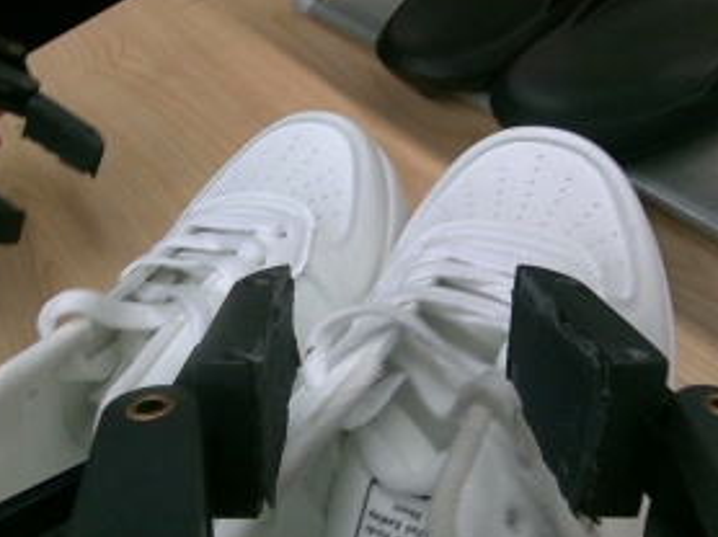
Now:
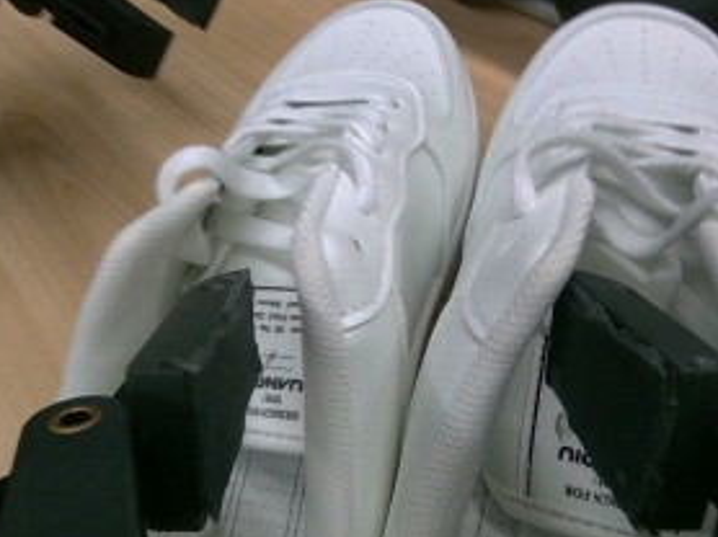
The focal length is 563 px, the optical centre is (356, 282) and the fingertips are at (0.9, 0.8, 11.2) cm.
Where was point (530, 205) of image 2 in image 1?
[318, 379]
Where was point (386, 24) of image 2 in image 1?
[310, 139]
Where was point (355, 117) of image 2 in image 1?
[230, 255]
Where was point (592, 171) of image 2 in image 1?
[399, 338]
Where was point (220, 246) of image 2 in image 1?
[121, 360]
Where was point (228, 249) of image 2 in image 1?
[126, 363]
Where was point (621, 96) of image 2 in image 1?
[486, 237]
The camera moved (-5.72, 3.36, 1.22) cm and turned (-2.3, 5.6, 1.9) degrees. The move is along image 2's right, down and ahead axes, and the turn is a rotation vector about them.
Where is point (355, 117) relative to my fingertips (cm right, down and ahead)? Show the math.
In image 1: (230, 255)
Lens distortion: small
With the camera's turn undone = (230, 255) rotated by (2.3, -5.6, -1.9) degrees = (169, 236)
Disparity in x = 169 - 355 = -186 px
Pixels from centre = 169 - 356 = -187 px
Depth = (focal length * move right - pixels from centre * move ahead) / disparity = (563 * (-5.72) - (-187) * 1.22) / (-186) = (-3220.36 - (-228.14)) / (-186) = -2992.22 / (-186) = 16.1 cm
Right of the camera = (x - centre x) * depth / focal length = (355 - 356) * 16.1 / 563 = 0.0 cm
Down from the camera = (y - centre y) * depth / focal length = (117 - 282) * 16.1 / 563 = -4.7 cm
From the fingertips = (right, down, depth) - fingertips = (0.0, -4.7, 16.1) - (0.9, 0.8, 11.2) = (-0.9, -5.5, 4.9) cm
If I closed now, would that point be between the fingertips? no
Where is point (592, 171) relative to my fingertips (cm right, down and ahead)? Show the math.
In image 1: (399, 338)
Lens distortion: small
With the camera's turn undone = (399, 338) rotated by (2.3, -5.6, -1.9) degrees = (345, 315)
Disparity in x = 345 - 592 = -247 px
Pixels from centre = 345 - 356 = -11 px
Depth = (focal length * move right - pixels from centre * move ahead) / disparity = (563 * (-5.72) - (-11) * 1.22) / (-247) = (-3220.36 - (-13.42)) / (-247) = -3206.94 / (-247) = 13.0 cm
Right of the camera = (x - centre x) * depth / focal length = (592 - 356) * 13.0 / 563 = 5.4 cm
Down from the camera = (y - centre y) * depth / focal length = (171 - 282) * 13.0 / 563 = -2.6 cm
From the fingertips = (right, down, depth) - fingertips = (5.4, -2.6, 13.0) - (0.9, 0.8, 11.2) = (4.5, -3.4, 1.8) cm
If I closed now, would that point be between the fingertips? no
